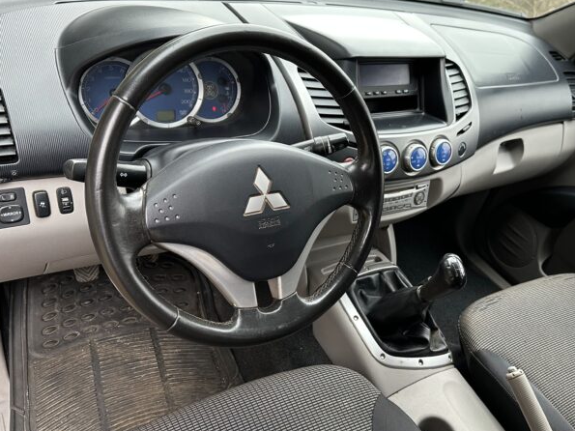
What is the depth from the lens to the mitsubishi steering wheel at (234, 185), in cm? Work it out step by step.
Edges: (234, 25), (234, 346)
Actual span across the line of sight: about 41.1 cm
Span in pixels = 346 - 25 = 321 px
Focal length: about 530 px
Distance = focal length * actual span / span in pixels = 530 * 41.1 / 321 = 67.9 cm
